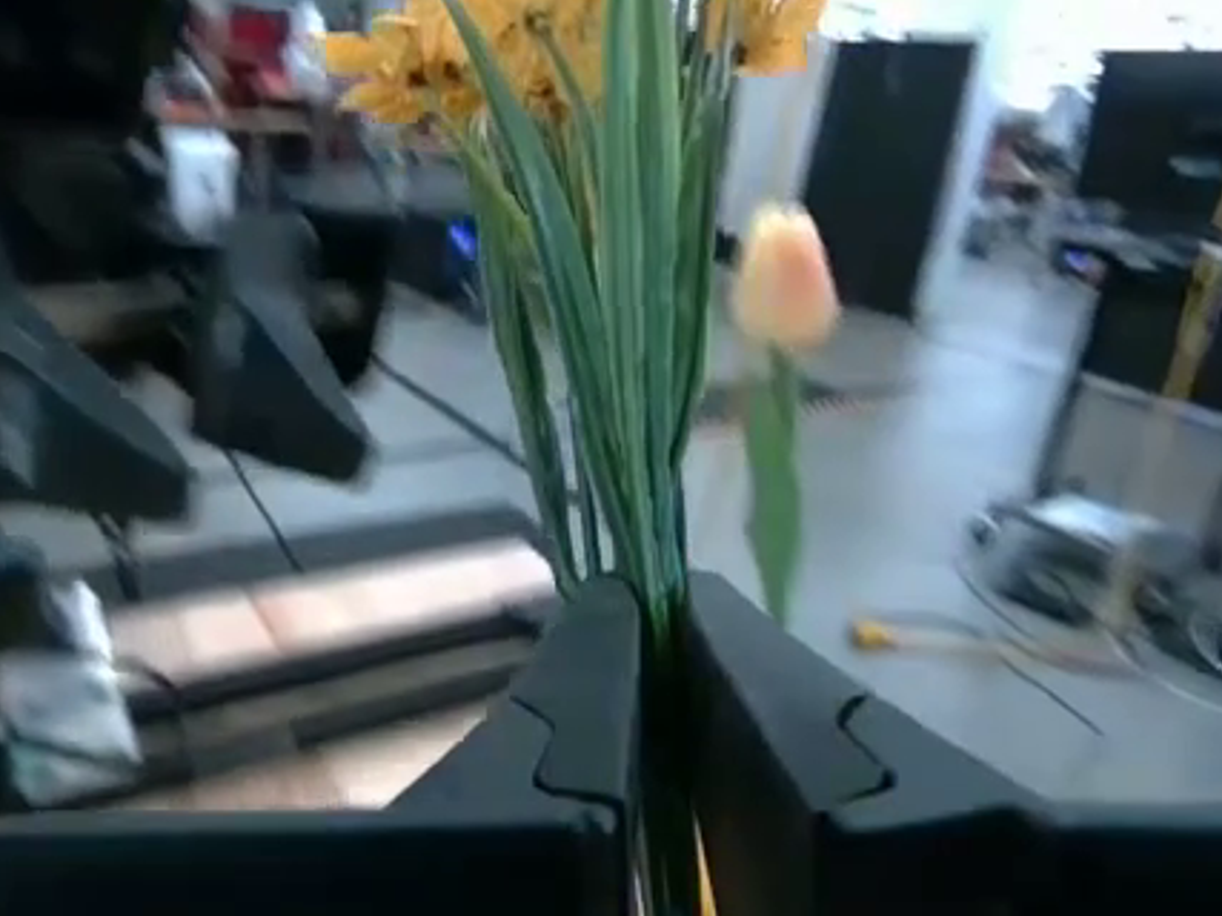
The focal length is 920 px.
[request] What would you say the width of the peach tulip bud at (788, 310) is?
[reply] Around 3.0 cm, I'd say.
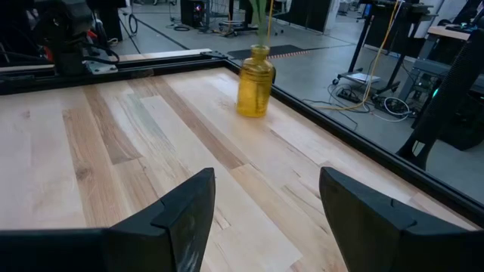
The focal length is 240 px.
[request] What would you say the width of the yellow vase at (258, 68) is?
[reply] Around 6.2 cm, I'd say.
